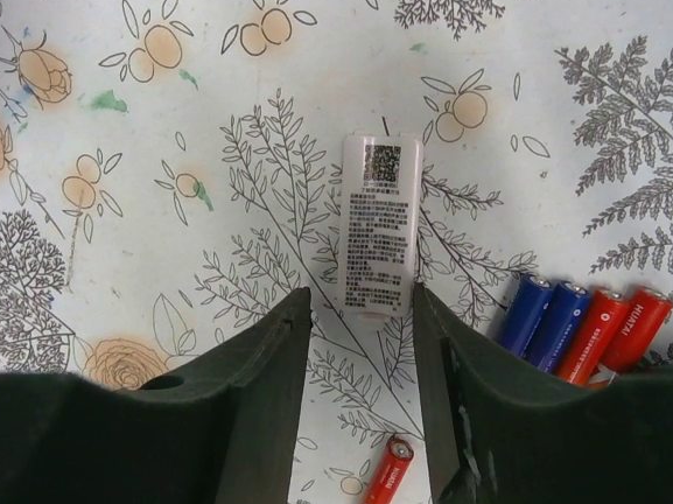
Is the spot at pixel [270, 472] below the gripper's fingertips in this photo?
Yes.
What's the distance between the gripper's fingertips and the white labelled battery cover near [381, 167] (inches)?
About 1.7 inches.
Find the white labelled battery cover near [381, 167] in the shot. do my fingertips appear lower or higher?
Lower.
